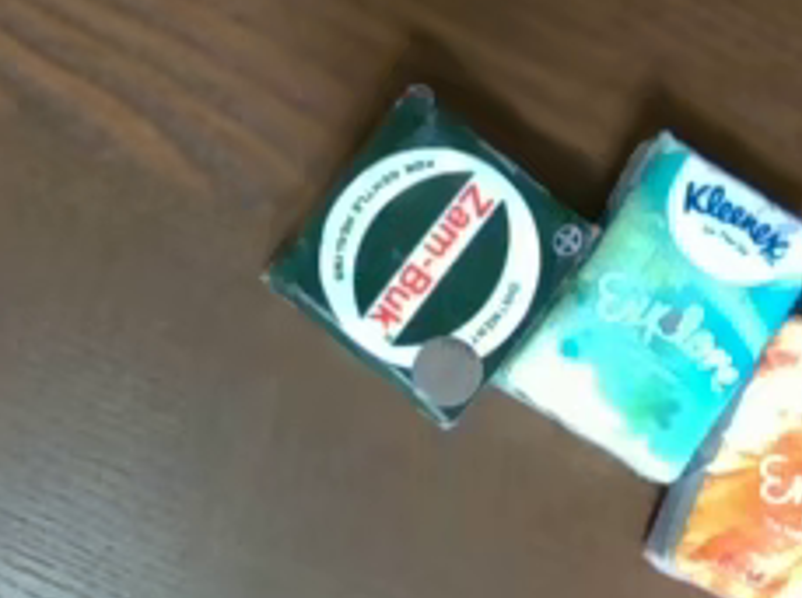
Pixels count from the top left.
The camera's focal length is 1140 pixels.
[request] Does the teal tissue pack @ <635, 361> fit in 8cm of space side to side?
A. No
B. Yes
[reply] B
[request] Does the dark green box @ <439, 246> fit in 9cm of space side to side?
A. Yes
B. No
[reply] A
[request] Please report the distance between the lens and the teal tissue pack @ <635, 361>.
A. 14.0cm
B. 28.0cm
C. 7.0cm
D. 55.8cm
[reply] B
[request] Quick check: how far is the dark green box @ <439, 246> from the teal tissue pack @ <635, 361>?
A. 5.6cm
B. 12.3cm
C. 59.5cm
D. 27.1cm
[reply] A
